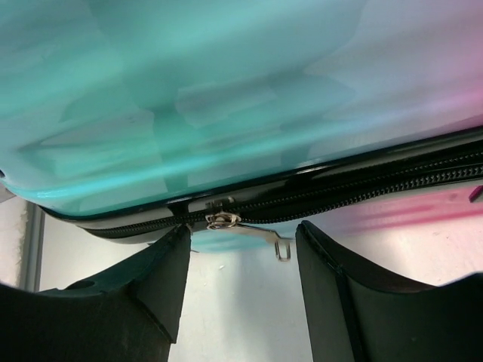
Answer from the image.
Q: How far off is the zipper slider at (223,222) from the hand's fingertips?
A: about 2.3 centimetres
Q: Quick one: fingertip distance to the teal shell at (139,102)?
A: about 8.4 centimetres
